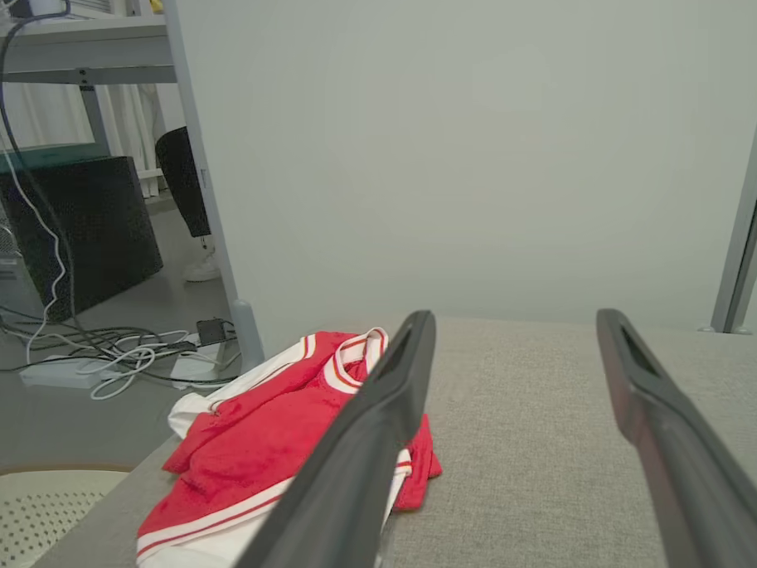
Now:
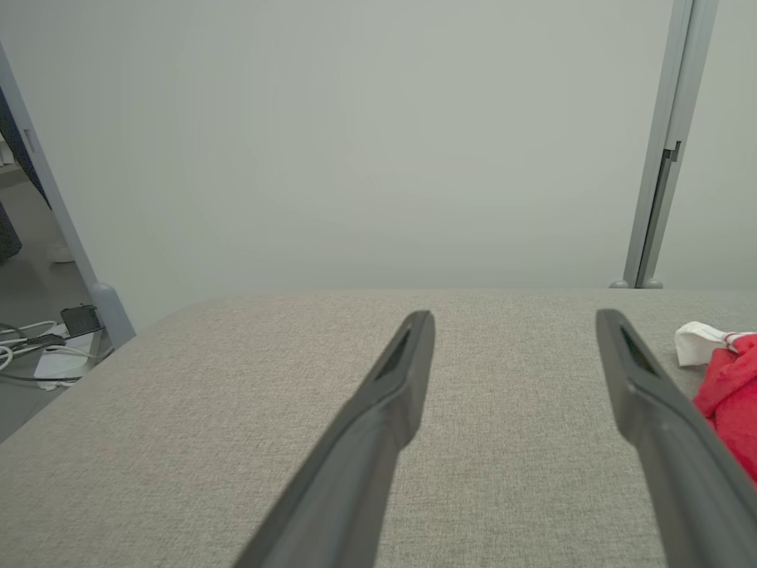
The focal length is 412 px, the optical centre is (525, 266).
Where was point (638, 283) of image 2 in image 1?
[726, 330]
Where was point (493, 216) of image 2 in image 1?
[585, 258]
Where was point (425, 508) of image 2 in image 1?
[559, 506]
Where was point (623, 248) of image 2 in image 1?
[712, 295]
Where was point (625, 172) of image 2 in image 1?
[717, 220]
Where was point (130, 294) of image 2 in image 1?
[263, 311]
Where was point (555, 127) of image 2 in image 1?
[649, 177]
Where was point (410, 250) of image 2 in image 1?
[505, 286]
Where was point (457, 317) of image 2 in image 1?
[564, 347]
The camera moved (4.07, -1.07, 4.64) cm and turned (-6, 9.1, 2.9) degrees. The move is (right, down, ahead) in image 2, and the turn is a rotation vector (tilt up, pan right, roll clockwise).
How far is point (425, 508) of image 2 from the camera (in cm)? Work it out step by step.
Same point in image 1: (559, 506)
Lens distortion: small
Corrected for the turn = (559, 506) rotated by (6, -9.1, -2.9) degrees = (504, 451)
Parallax in x = 504 − 425 = 79 px
Pixels from centre = 504 − 525 = -21 px
Depth = (focal length × move right − pixels from centre × move ahead) / parallax = (412 × 4.07 − (-21) × 4.64) / 79 = (1676.84 − (-97.44)) / 79 = 1774.28 / 79 = 22.5 cm
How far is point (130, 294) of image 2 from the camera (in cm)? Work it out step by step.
Same point in image 1: (263, 311)
Lens distortion: too large to triangulate
Estimated depth ≈ 70.8 cm
